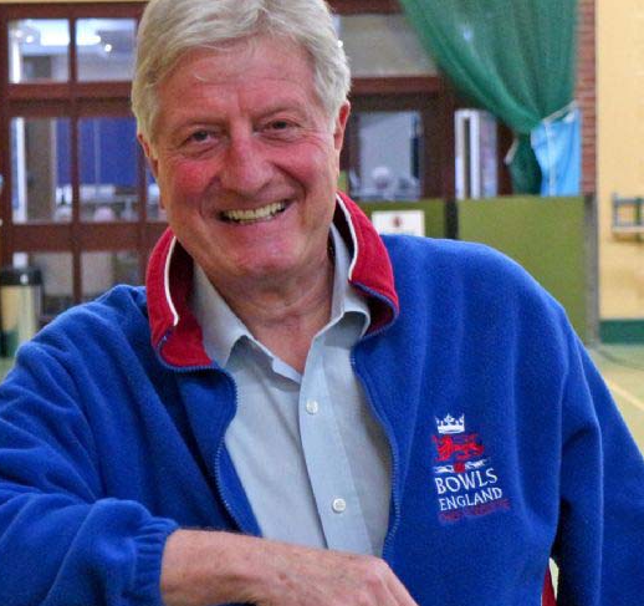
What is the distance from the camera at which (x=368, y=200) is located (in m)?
11.3

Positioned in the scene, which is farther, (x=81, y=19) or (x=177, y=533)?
(x=81, y=19)

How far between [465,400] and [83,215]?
388 inches

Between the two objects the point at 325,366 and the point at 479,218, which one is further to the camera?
the point at 479,218

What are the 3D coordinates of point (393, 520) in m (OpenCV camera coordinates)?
(0.08, 0.23, 1.64)

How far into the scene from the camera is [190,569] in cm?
144

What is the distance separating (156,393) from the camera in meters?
1.66

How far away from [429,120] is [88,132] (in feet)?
8.31

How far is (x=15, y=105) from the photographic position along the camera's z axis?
36.8 ft

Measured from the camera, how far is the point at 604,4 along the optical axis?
35.9ft

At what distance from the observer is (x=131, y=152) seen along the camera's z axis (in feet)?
37.4

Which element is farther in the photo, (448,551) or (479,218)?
(479,218)

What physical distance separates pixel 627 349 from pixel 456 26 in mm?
2647

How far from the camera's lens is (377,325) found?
1743mm

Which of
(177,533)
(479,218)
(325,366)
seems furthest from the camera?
(479,218)

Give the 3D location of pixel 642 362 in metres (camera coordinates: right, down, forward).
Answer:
(2.15, 0.40, 10.22)

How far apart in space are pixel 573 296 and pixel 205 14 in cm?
962

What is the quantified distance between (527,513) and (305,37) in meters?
0.58

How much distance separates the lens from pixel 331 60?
67.5 inches

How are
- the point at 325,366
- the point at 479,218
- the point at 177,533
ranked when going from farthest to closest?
the point at 479,218 > the point at 325,366 > the point at 177,533

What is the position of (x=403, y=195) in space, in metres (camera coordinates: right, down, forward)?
(0.61, -0.81, 11.43)

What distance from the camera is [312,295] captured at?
5.99 feet

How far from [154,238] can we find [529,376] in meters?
9.75
